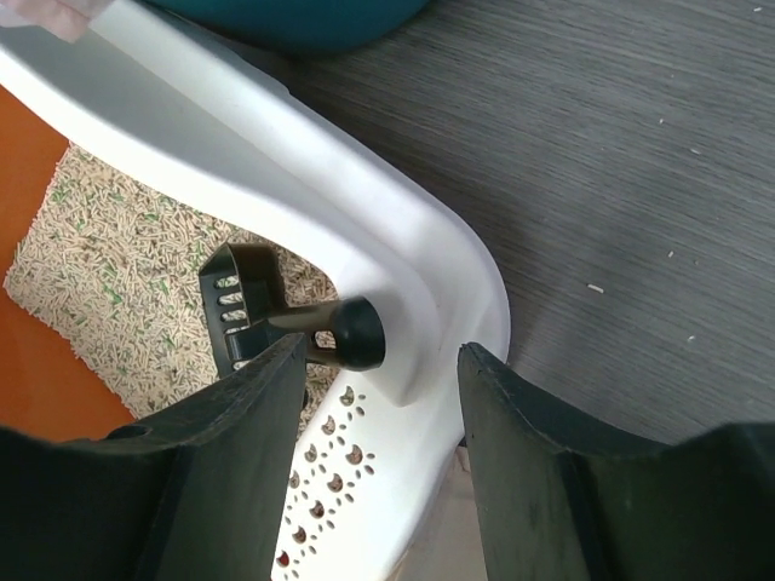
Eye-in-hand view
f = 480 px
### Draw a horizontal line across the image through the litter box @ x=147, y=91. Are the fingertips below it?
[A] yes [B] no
A

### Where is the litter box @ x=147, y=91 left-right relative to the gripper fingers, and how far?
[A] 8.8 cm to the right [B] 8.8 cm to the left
B

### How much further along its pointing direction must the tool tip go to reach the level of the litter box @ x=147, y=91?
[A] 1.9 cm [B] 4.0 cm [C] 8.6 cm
C

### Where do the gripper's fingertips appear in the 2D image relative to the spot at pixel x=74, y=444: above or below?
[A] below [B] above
B

